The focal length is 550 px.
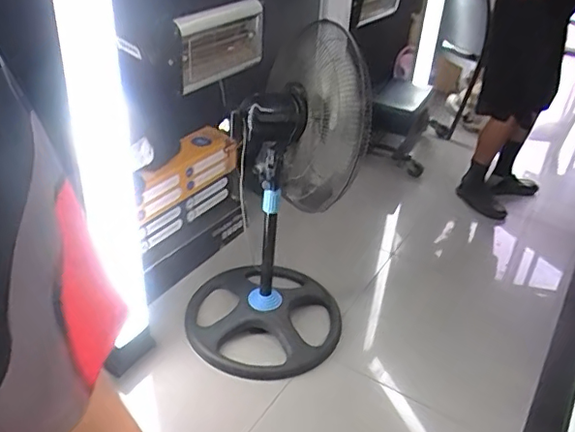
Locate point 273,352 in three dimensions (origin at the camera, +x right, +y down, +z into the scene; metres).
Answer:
(-0.041, 0.397, 1.619)

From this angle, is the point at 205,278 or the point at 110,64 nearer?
the point at 110,64

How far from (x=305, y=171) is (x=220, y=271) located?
0.451 m

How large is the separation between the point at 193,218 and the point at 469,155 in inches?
57.21

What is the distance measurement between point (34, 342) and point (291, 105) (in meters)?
1.227

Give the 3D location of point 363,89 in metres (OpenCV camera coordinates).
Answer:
(0.178, -0.296, 1.299)

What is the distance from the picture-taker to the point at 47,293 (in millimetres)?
262

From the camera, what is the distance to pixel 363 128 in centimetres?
127.8

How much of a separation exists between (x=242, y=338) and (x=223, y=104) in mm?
815

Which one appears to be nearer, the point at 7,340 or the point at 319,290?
the point at 7,340

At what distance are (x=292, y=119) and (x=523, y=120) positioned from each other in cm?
119.7

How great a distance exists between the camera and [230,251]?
5.921 ft

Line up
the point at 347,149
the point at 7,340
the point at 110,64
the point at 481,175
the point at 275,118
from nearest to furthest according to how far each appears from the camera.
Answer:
the point at 7,340, the point at 110,64, the point at 347,149, the point at 275,118, the point at 481,175

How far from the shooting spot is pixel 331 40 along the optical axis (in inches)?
59.75

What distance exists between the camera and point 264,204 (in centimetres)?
154.8

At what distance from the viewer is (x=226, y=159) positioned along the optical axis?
1.948 m

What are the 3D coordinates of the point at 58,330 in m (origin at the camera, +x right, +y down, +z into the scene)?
(-0.113, 0.056, 0.273)

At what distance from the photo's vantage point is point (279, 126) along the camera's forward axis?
1501mm

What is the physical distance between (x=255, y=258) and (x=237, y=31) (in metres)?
0.712

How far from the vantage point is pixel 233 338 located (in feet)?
5.560

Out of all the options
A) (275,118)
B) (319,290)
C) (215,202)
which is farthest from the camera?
(215,202)

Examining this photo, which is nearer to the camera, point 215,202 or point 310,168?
point 310,168

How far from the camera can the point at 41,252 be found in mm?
255
